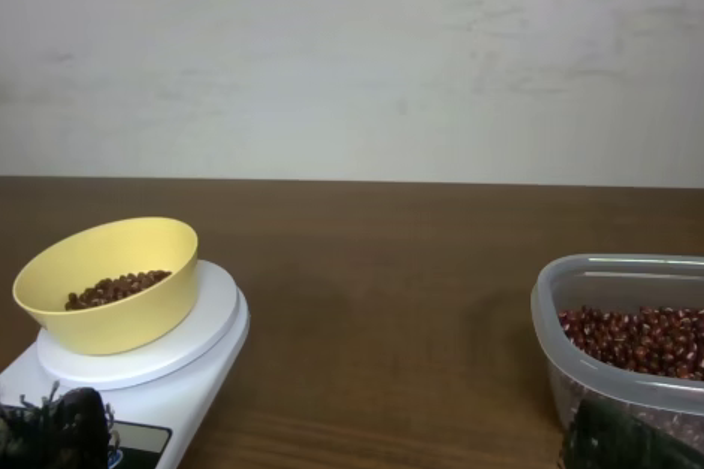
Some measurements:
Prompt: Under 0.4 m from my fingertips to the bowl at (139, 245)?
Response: Yes

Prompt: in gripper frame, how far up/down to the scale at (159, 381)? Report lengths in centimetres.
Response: Down by 14.1 cm

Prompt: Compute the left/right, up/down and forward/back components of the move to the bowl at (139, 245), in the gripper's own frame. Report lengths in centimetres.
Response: Left by 16.2 cm / down by 9.2 cm / forward by 27.3 cm

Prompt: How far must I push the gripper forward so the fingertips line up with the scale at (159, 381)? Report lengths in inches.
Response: Around 6.8 in

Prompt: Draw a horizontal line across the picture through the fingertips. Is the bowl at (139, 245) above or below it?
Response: Above

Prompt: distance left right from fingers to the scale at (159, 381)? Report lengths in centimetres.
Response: Left by 11.9 cm

